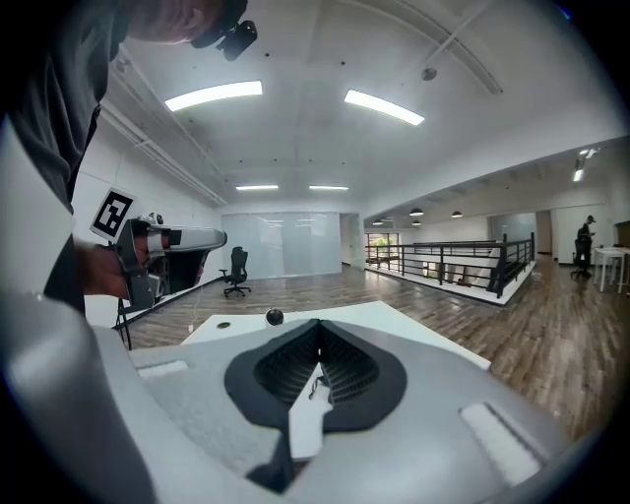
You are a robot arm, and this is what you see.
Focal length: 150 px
Of the spot at x=323, y=281 and the spot at x=290, y=259, the one nearer the lens is the spot at x=323, y=281.
The 3D distance between the spot at x=291, y=157 and the spot at x=293, y=112 comes to 1.53m.
The spot at x=291, y=157 sits 3.73m from the camera.
Along the camera's viewing axis, the spot at x=293, y=112 is 2.23m out.
Between the spot at x=434, y=326 and the spot at x=363, y=219, the object deeper in the scene is the spot at x=363, y=219.
